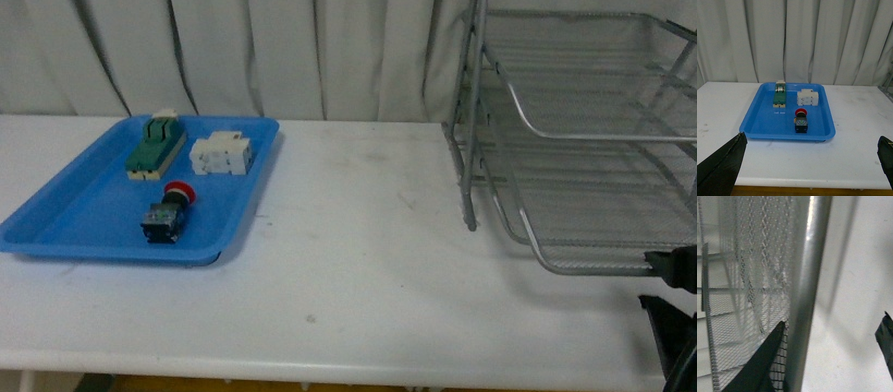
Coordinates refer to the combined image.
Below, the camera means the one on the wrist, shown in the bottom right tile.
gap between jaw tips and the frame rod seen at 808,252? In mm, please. 42 mm.
